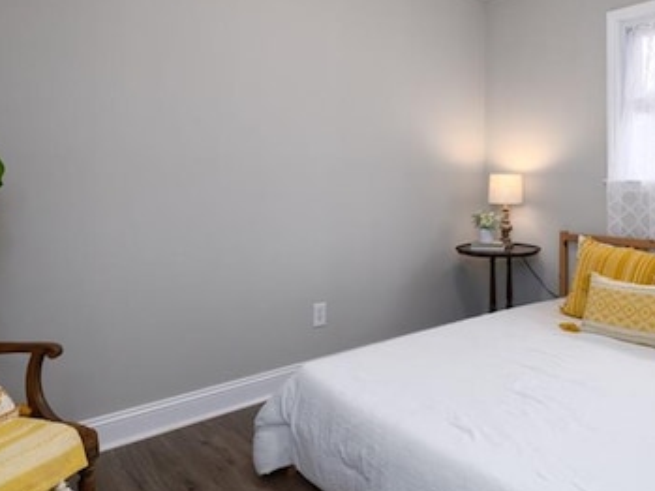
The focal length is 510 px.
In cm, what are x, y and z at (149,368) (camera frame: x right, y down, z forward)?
(-82, 57, 269)

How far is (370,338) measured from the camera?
3.39 m

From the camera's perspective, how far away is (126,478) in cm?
233

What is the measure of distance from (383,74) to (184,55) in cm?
126

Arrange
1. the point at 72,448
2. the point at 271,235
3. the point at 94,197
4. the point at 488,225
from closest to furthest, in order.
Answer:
1. the point at 72,448
2. the point at 94,197
3. the point at 271,235
4. the point at 488,225

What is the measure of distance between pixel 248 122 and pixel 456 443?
197 centimetres

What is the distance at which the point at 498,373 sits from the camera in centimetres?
193

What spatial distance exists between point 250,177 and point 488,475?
1.98 m

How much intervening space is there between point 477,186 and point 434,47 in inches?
43.2

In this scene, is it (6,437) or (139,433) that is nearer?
(6,437)

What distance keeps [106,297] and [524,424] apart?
1.91 metres

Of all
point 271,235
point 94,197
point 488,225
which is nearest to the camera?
point 94,197

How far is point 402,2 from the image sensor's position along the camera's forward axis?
327 centimetres

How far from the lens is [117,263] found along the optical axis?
2563 millimetres

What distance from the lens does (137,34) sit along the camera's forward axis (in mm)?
2487

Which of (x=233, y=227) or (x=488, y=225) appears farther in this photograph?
(x=488, y=225)

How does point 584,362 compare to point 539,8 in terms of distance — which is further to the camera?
point 539,8

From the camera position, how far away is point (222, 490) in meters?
2.17

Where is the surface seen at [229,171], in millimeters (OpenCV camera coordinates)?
(-488, -400, 2782)

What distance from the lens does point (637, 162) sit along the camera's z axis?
110 inches

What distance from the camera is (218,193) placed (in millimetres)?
2763

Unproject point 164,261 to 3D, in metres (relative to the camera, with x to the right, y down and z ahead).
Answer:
(-0.76, 0.06, 2.67)

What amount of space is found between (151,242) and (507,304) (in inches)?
88.9
